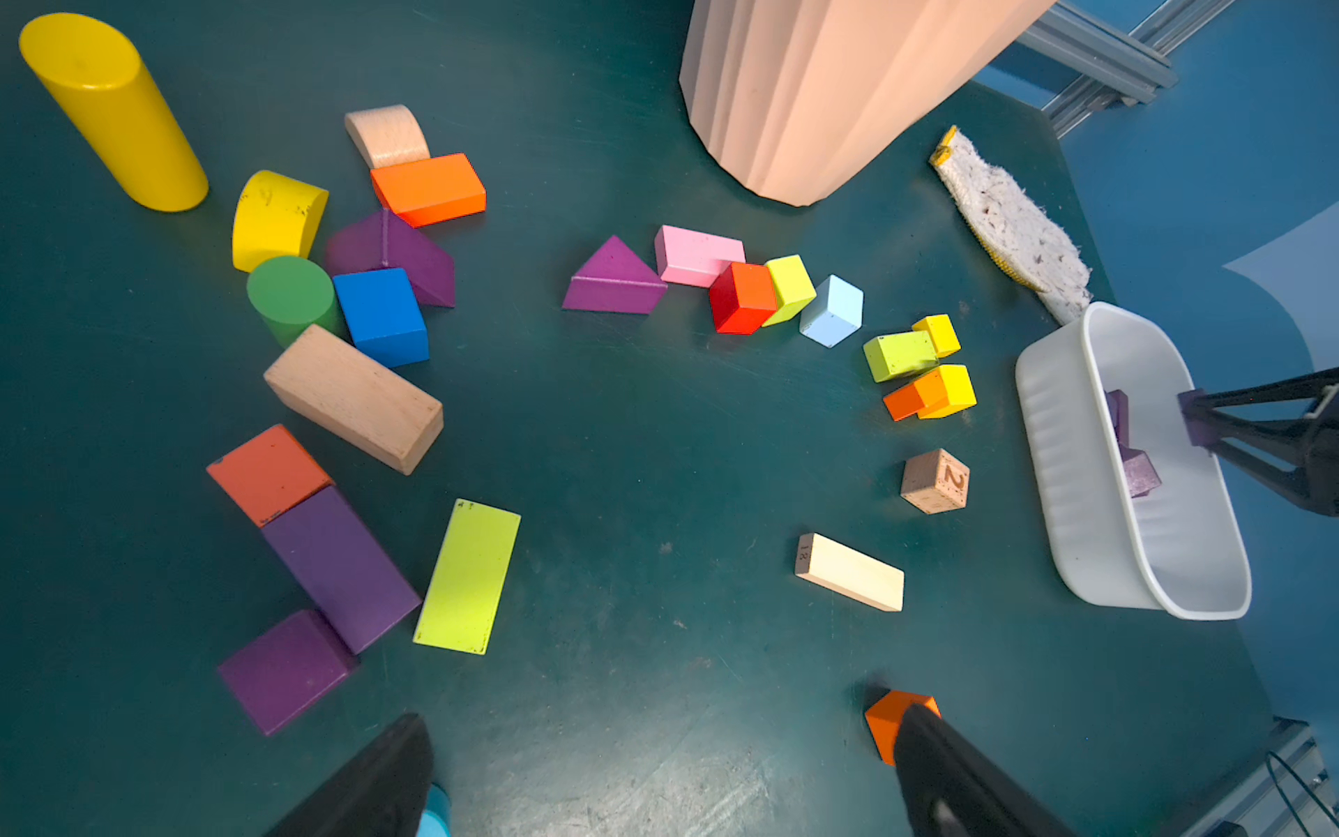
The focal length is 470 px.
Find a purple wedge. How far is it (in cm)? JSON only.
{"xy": [615, 280], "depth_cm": 25.8}
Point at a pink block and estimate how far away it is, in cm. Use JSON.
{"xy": [699, 254], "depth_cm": 30.0}
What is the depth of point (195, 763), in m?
0.171
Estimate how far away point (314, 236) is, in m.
0.227
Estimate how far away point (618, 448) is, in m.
0.264
